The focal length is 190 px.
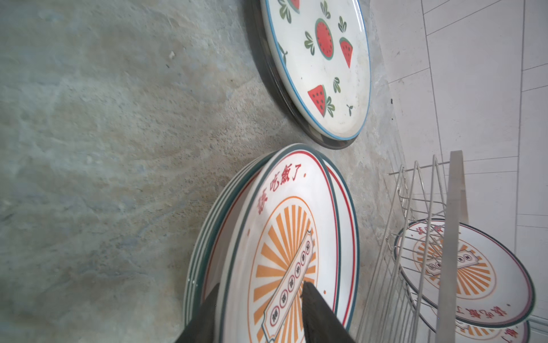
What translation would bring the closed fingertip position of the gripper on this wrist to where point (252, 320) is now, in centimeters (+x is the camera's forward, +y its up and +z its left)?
(1.9, -2.5, 0.6)

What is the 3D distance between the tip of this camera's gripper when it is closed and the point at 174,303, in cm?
6.9

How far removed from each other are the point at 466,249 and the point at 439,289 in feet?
0.795

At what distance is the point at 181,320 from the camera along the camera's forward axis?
0.416 feet

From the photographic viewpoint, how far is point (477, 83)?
39.4 centimetres

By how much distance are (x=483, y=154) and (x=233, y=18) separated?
24.55 inches

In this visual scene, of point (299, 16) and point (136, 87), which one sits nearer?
point (136, 87)

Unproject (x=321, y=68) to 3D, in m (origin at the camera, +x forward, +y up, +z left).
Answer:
(0.214, 0.120, -0.064)

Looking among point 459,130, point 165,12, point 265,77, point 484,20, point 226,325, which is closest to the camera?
point 226,325

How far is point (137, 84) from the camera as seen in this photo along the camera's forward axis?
0.377 feet

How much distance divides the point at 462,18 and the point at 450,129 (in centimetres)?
21.2

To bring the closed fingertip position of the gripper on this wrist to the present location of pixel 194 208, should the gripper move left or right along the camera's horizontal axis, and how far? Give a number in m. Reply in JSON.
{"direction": "left", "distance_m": 0.049}

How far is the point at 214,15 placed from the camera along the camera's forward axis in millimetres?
149

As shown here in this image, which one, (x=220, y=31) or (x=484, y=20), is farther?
(x=484, y=20)

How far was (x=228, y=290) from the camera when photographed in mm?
78

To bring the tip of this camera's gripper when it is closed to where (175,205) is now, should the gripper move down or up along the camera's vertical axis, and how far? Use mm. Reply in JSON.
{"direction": "up", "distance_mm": 37}

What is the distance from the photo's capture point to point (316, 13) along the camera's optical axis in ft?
0.698

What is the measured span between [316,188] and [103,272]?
0.532 feet

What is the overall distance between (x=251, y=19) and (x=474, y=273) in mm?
498

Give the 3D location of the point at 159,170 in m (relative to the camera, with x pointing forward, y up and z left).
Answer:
(0.121, 0.007, 0.067)

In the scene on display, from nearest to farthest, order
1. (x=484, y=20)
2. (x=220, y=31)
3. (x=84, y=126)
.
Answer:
1. (x=84, y=126)
2. (x=220, y=31)
3. (x=484, y=20)

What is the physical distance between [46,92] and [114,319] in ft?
0.370

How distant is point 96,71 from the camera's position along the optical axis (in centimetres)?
10.3

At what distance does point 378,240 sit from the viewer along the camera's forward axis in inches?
14.45

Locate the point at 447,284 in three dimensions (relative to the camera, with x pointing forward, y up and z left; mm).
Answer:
(207, -103, -199)

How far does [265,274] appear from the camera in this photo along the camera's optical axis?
127mm

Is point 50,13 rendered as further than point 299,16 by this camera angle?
No
